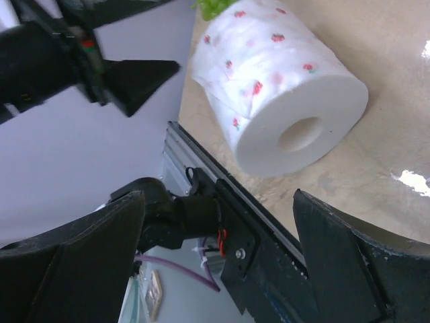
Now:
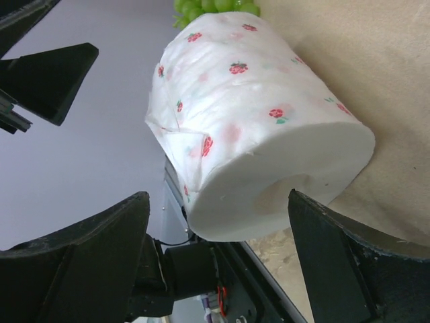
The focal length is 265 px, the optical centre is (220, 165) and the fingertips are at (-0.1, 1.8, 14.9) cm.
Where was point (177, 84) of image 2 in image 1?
[225, 48]
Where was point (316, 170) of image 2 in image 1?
[326, 116]
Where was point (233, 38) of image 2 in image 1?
[270, 17]
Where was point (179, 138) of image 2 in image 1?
[232, 84]
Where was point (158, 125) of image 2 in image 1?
[206, 80]
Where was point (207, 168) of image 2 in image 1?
[258, 101]
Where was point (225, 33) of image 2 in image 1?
[264, 13]
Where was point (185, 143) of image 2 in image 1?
[238, 87]
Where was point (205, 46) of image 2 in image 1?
[250, 21]
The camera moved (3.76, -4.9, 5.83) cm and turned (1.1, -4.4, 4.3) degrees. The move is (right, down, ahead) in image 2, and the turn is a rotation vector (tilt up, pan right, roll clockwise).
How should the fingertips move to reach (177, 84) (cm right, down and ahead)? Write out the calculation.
In image 1: (225, 48)
Lens distortion: small
Without the rotation = (225, 48) rotated by (-1.1, 4.4, -4.3) degrees = (237, 53)
Shift in x = 237 − 177 = 60 px
Pixels from centre = 237 − 220 = 17 px
Depth = (focal length × move right − pixels from centre × move ahead) ÷ shift = (265 × 3.76 − 17 × 5.83) ÷ 60 = (996.4 − 99.11) ÷ 60 = 897.29 ÷ 60 = 15.0 cm
Right of the camera = (x − centre x) × depth ÷ focal length = (177 − 220) × 15.0 ÷ 265 = -2.4 cm
Down from the camera = (y − centre y) × depth ÷ focal length = (84 − 165) × 15.0 ÷ 265 = -4.6 cm
Offset = (right, down, depth) − fingertips = (-2.4, -4.6, 15.0) − (-0.1, 1.8, 14.9) = (-2.3, -6.4, 0.1) cm
Between the fingers? no
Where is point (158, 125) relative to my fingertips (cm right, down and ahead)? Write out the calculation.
In image 1: (206, 80)
Lens distortion: small
Without the rotation = (206, 80) rotated by (-1.1, 4.4, -4.3) degrees = (220, 86)
Shift in x = 220 − 158 = 62 px
Pixels from centre = 220 − 220 = 0 px
Depth = (focal length × move right − pixels from centre × move ahead) ÷ shift = (265 × 3.76 − 0 × 5.83) ÷ 62 = (996.4 − 0) ÷ 62 = 996.4 ÷ 62 = 16.1 cm
Right of the camera = (x − centre x) × depth ÷ focal length = (158 − 220) × 16.1 ÷ 265 = -3.8 cm
Down from the camera = (y − centre y) × depth ÷ focal length = (125 − 165) × 16.1 ÷ 265 = -2.4 cm
Offset = (right, down, depth) − fingertips = (-3.8, -2.4, 16.1) − (-0.1, 1.8, 14.9) = (-3.7, -4.2, 1.2) cm
Between the fingers? no
